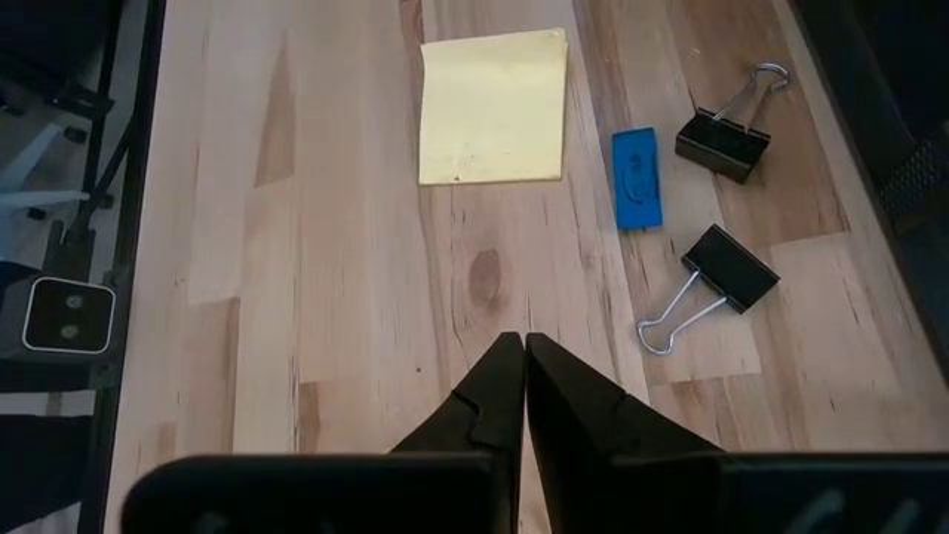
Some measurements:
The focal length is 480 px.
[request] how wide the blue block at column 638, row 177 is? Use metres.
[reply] 0.020 m.
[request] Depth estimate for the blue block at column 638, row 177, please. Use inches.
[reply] 8.4 in.
